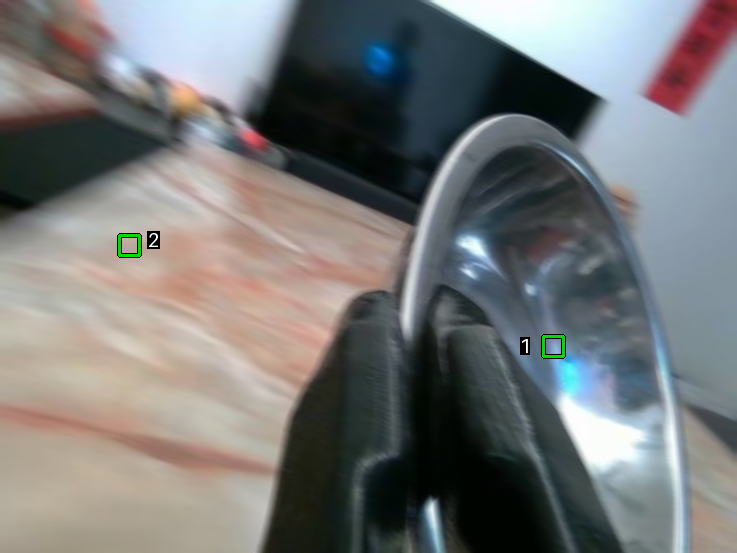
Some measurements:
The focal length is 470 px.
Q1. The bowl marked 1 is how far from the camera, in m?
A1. ~0.193m

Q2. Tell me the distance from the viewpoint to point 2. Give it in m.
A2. ~0.422m

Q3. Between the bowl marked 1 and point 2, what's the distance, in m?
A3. ~0.378m

